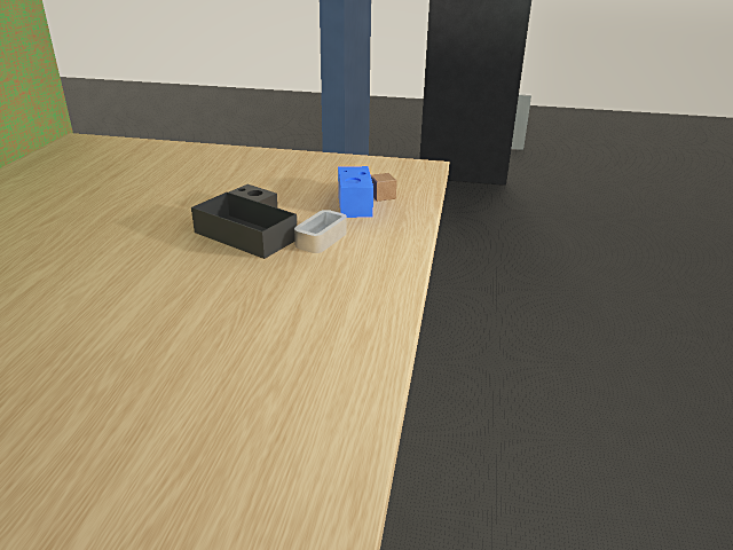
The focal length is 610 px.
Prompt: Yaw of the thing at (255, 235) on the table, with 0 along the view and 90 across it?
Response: 56 degrees

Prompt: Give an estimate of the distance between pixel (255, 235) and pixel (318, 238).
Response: 9.4 cm

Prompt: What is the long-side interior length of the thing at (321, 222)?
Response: 7.6 cm

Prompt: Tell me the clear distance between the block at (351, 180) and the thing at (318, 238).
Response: 4.0 cm

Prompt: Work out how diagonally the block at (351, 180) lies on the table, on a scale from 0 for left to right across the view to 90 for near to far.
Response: 85 degrees

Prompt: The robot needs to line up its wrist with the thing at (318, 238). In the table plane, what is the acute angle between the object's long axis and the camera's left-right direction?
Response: 60 degrees

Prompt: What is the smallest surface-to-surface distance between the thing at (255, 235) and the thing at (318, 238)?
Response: 0.6 cm

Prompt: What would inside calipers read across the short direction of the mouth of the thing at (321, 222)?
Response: 3.5 cm

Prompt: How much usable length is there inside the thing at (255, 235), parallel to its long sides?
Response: 14.7 cm

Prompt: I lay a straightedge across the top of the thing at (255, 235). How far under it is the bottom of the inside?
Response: 4.3 cm

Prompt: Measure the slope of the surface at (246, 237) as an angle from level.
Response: 90 degrees

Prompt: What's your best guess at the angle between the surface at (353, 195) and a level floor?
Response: 90 degrees

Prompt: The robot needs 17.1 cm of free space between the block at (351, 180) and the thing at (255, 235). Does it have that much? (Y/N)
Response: N

